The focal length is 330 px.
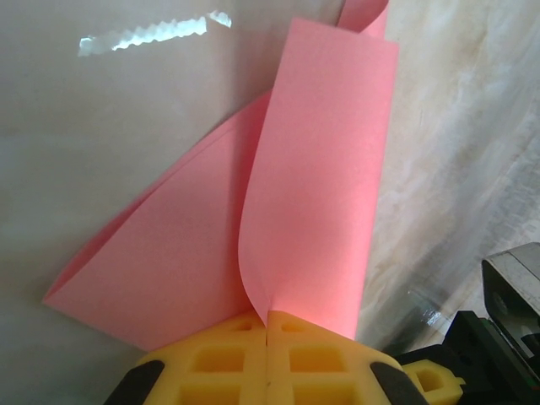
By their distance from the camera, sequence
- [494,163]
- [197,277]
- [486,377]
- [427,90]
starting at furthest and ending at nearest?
[494,163] > [486,377] > [427,90] > [197,277]

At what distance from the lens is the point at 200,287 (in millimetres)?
71

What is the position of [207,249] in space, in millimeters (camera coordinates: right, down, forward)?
(-12, 9, 68)

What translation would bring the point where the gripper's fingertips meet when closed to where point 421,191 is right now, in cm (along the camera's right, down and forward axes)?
(5.9, -3.9, 3.3)

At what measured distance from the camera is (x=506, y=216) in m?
0.237

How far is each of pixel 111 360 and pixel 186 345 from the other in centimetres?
1.5

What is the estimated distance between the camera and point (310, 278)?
0.279ft

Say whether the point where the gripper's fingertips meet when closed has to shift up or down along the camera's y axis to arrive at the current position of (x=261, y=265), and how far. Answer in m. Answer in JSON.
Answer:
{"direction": "up", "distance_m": 0.020}

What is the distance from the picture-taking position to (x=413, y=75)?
9.1cm

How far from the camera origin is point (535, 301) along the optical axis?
107 millimetres

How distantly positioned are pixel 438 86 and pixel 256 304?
8.6 cm

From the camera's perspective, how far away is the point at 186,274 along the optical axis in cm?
6.8

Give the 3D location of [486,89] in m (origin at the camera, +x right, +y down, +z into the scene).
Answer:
(0.085, -0.044, 0.125)

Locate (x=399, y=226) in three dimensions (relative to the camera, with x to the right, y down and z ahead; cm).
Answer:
(5.2, 0.8, 12.7)

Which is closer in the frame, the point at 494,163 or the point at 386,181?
the point at 386,181

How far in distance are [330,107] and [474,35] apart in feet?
0.233

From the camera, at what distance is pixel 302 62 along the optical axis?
0.063 meters

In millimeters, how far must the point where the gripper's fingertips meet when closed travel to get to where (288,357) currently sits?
29

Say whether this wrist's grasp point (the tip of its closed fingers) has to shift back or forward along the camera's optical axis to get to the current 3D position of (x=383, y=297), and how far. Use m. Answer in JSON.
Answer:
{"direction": "forward", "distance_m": 0.055}

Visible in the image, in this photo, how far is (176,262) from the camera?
0.214 ft

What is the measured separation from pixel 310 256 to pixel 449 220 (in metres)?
0.112

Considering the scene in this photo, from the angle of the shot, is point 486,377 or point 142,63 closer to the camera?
point 142,63

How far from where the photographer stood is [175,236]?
0.206ft

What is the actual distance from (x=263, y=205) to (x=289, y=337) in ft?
0.097

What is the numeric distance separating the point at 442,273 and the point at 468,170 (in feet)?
0.236

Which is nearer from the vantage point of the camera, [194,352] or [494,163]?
[194,352]

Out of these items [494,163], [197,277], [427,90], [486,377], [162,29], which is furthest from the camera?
[494,163]
